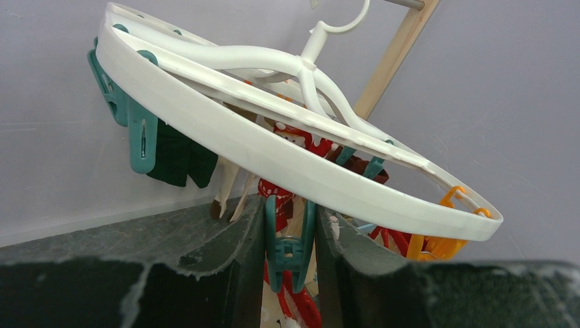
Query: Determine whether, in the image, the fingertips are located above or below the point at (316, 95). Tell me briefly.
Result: In the image, the fingertips are below the point at (316, 95).
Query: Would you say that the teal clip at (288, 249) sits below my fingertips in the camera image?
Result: Yes.
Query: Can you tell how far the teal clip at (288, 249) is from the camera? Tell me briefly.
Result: Somewhere near 13.2 centimetres.
